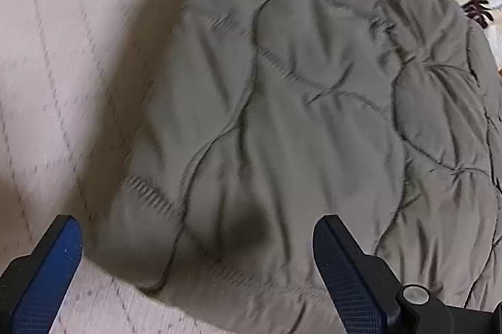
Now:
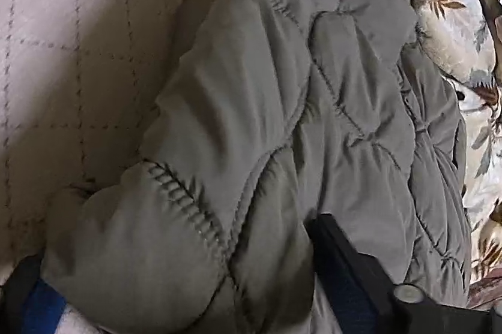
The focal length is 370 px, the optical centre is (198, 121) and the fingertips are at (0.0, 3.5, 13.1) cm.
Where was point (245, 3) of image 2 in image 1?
[179, 39]
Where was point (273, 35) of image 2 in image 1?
[209, 50]
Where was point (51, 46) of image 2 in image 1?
[87, 98]
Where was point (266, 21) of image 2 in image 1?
[203, 42]
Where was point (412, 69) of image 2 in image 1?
[397, 2]
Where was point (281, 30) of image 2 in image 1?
[217, 44]
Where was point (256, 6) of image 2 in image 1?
[192, 35]
